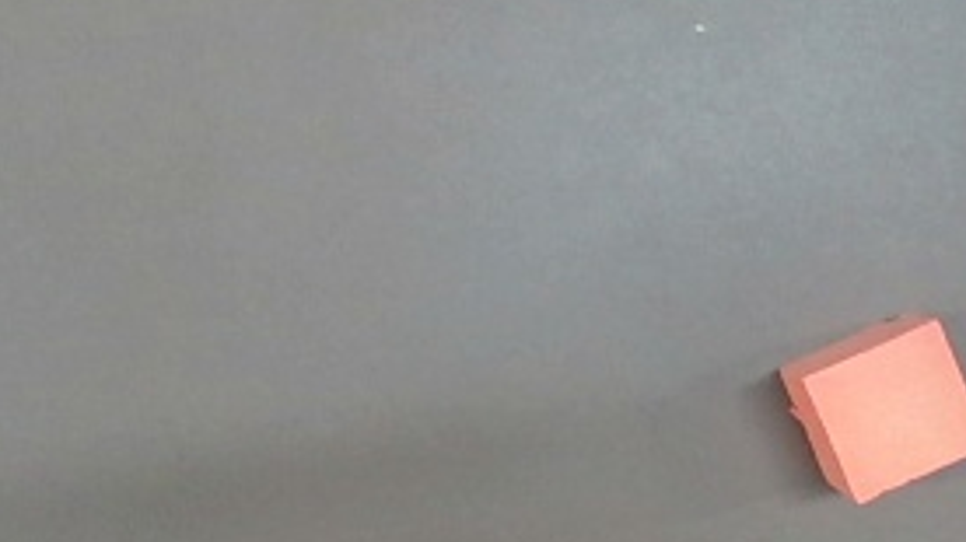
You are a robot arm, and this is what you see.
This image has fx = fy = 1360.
- How far is the orange foam cube at (887, 407) from me, looking through this camera? Round it.
- around 56 centimetres
- Give your best guess for how wide the orange foam cube at (887, 407) is. Round it.
- around 7 centimetres
